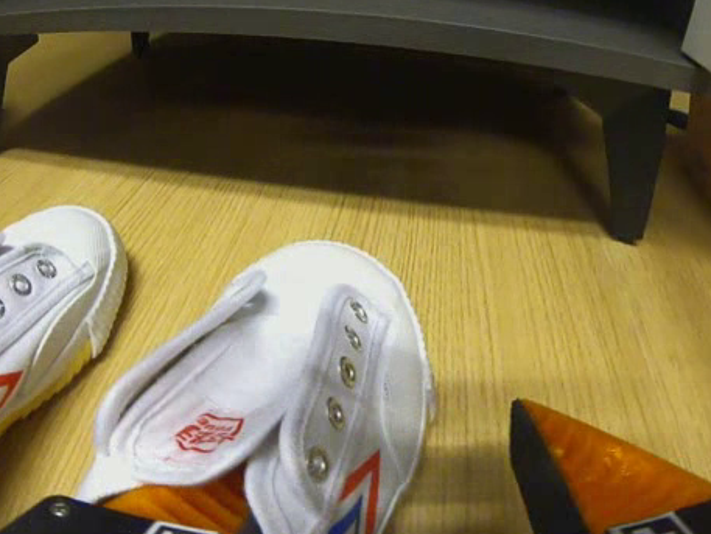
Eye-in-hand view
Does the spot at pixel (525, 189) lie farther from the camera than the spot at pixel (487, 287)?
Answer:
yes
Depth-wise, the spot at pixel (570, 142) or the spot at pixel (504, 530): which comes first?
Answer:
the spot at pixel (504, 530)
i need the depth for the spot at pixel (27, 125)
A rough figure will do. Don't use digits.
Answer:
thirty-five centimetres
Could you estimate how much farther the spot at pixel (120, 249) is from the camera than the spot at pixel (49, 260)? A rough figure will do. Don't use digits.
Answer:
four centimetres
